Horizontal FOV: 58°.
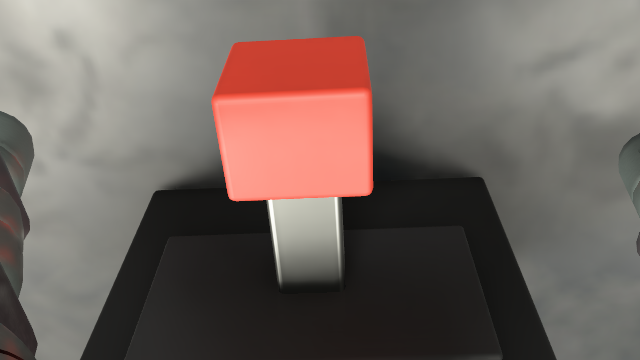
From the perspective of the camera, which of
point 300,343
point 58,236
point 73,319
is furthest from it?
point 73,319

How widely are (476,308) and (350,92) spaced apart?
0.246 feet

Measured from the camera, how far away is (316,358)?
0.150 metres

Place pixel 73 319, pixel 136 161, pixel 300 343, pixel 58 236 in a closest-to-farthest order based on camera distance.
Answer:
pixel 300 343 < pixel 136 161 < pixel 58 236 < pixel 73 319

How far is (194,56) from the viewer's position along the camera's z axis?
198 mm

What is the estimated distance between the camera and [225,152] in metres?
0.134

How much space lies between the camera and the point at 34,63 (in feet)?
0.658

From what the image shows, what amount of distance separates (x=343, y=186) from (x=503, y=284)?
0.222 feet

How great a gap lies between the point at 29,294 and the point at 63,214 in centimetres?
5.3

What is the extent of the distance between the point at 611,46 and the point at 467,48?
0.048 meters

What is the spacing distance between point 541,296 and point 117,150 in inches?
7.56

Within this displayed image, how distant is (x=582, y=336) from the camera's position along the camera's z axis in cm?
27.3

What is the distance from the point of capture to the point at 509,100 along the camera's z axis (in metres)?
0.206

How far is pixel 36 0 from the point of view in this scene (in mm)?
188

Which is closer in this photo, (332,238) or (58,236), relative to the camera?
(332,238)

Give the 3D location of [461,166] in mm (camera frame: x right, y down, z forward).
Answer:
(54, -5, 222)

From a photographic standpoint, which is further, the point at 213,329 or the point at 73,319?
the point at 73,319

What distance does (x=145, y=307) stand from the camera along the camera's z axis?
0.555 feet

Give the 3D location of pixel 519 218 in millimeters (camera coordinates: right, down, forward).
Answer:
(81, 16, 235)

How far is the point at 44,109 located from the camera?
0.690 feet

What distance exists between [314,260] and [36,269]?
0.154m

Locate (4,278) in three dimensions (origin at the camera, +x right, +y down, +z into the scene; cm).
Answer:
(-4.6, 1.4, 8.5)
